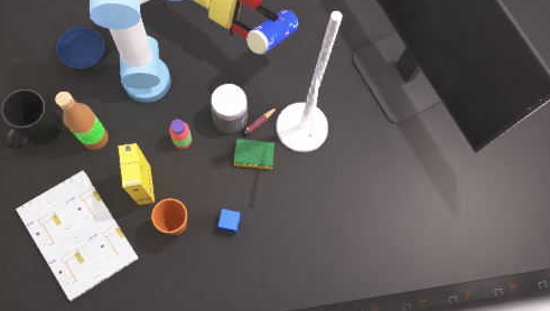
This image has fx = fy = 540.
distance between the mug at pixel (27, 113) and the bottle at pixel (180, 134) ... 15 inches
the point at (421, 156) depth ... 52 inches
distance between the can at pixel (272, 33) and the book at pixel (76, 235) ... 24 inches
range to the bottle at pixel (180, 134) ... 48 inches
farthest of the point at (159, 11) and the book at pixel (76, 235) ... The point at (159, 11)
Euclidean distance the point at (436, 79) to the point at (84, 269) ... 35 inches
